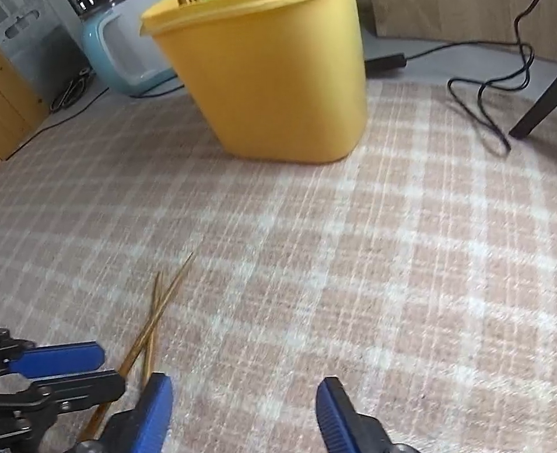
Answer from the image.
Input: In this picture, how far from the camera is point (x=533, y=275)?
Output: Approximately 0.174 metres.
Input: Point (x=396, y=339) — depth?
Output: Approximately 0.175 metres.
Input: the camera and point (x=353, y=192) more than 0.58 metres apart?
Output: No.
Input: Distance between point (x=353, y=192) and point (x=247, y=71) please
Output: Approximately 0.107 metres.
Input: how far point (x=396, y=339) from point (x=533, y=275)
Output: Approximately 0.097 metres.
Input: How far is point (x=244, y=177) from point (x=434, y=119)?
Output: Approximately 0.169 metres.
